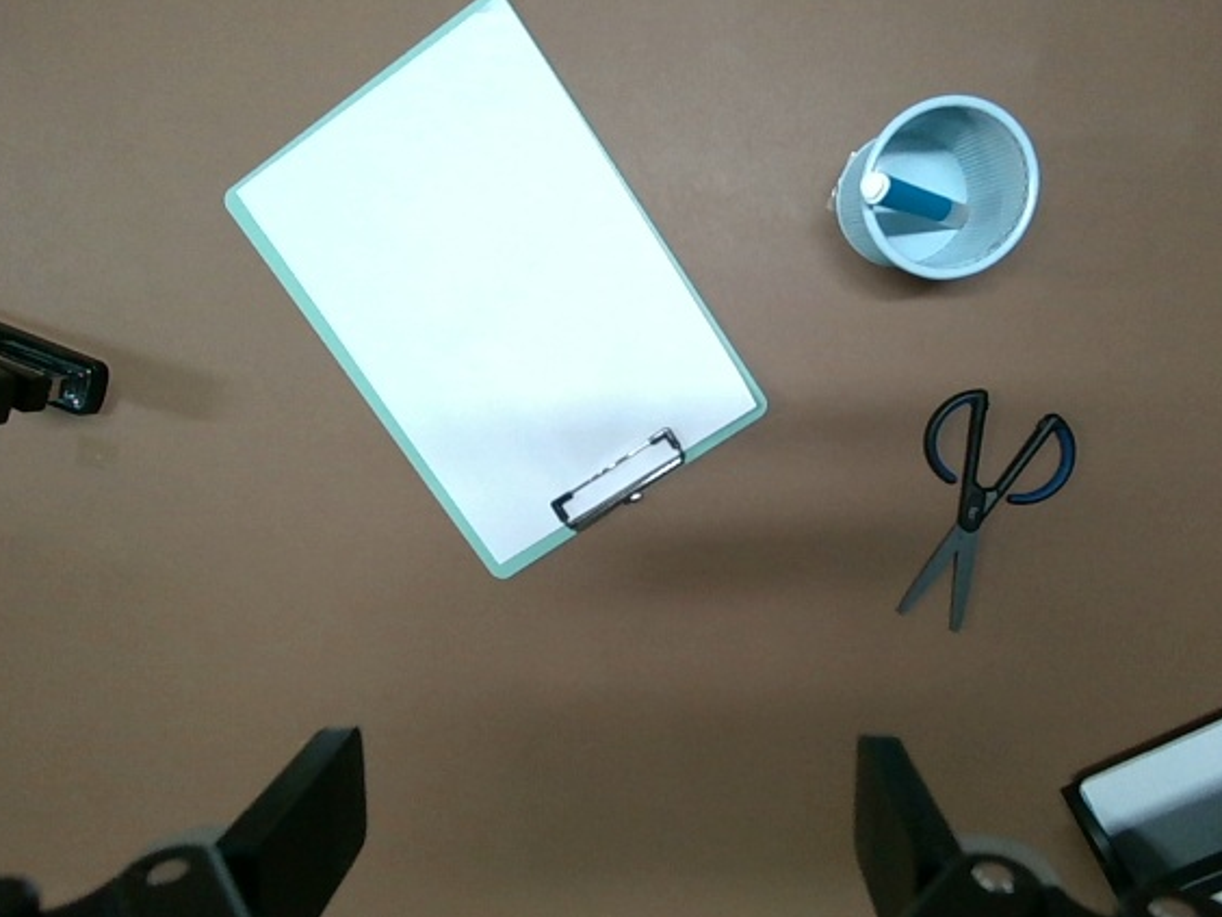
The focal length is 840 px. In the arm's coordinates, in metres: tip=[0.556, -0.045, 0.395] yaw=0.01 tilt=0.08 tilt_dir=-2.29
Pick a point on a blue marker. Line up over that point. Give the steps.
Blue marker: at (880, 191)
Spot straight below the gripper: (679, 438)
Offset right in the image ≈ 0.104 m
Offset up in the image ≈ 0.140 m
Image right, in the arm's axes = (cos(yaw), sin(yaw)) = (cos(0.01), sin(0.01)) = (1.000, 0.010)
Image up, in the arm's axes = (-sin(yaw), cos(yaw)) = (-0.010, 1.000)
Move = offset right * image right + offset up * image up = 0.104 * (1.000, 0.010) + 0.140 * (-0.010, 1.000) = (0.103, 0.141) m
Target = tip + move = (0.556, -0.045) + (0.103, 0.141) = (0.659, 0.096) m
Distance to move = sqrt(0.103^2 + 0.141^2) = 0.175 m
Lined up already (within 0.02 m)? 0.175 >= 0.02, so no
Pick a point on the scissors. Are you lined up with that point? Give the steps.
Scissors: at (978, 501)
Spot straight below the gripper: (679, 438)
Offset right in the image ≈ 0.196 m
Offset up in the image ≈ -0.044 m
Image right, in the arm's axes = (cos(yaw), sin(yaw)) = (cos(0.01), sin(0.01)) = (1.000, 0.010)
Image up, in the arm's axes = (-sin(yaw), cos(yaw)) = (-0.010, 1.000)
Move = offset right * image right + offset up * image up = 0.196 * (1.000, 0.010) + (-0.044) * (-0.010, 1.000) = (0.196, -0.042) m
Target = tip + move = (0.556, -0.045) + (0.196, -0.042) = (0.752, -0.087) m
Distance to move = sqrt(0.196^2 + (-0.042)^2) = 0.200 m
Lined up (within 0.02 m)? 0.200 >= 0.02, so no
